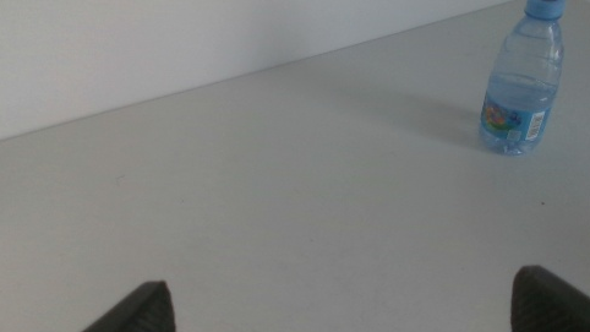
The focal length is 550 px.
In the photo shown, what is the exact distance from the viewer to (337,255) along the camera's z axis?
47.3 centimetres

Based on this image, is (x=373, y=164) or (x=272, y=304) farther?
(x=373, y=164)

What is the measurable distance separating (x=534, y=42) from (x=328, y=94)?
242 mm

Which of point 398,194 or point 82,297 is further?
point 398,194

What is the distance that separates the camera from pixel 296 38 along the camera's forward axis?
68.0 centimetres

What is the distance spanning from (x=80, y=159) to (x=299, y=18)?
11.40 inches

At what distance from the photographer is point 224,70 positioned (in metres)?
0.668

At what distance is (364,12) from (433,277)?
0.376 m

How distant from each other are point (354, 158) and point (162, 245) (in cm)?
20.4

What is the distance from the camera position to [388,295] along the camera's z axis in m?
0.441

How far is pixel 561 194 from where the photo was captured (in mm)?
512

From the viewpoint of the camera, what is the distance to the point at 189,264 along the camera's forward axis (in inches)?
18.71

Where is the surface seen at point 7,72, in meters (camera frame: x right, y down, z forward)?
(-0.280, -0.091, 0.570)

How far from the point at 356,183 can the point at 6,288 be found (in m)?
0.312

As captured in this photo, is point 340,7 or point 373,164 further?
point 340,7

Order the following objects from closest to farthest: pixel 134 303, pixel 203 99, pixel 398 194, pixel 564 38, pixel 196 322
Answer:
pixel 134 303 < pixel 196 322 < pixel 398 194 < pixel 203 99 < pixel 564 38

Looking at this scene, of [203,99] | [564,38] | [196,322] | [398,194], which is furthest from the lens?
[564,38]

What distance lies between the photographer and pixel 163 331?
0.110 meters

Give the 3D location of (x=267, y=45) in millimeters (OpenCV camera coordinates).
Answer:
(-33, -144, 670)

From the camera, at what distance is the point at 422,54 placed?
702mm

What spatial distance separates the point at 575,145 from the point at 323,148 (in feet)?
0.868

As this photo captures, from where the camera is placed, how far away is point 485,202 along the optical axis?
510 mm

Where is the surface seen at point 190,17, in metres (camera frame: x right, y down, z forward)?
(-0.111, -0.158, 0.606)
